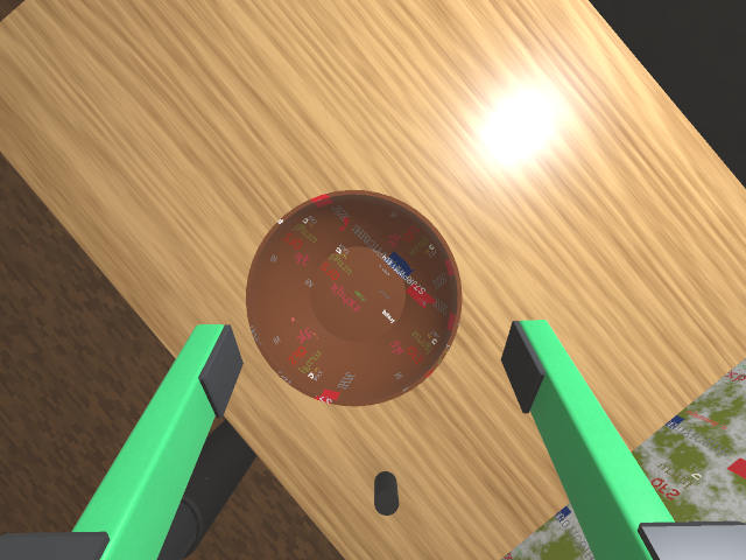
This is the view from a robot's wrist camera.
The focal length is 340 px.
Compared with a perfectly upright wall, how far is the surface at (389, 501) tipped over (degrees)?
89 degrees
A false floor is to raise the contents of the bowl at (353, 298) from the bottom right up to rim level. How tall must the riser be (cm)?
7.8 cm
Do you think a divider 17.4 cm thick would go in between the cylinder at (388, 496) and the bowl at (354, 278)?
No
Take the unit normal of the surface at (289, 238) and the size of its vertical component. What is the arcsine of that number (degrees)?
25 degrees
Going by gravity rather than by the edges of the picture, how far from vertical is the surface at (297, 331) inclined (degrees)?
40 degrees
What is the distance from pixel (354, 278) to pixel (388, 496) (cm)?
25.6 cm
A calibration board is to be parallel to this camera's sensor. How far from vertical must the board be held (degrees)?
89 degrees
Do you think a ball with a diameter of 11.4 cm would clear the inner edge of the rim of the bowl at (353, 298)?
Yes
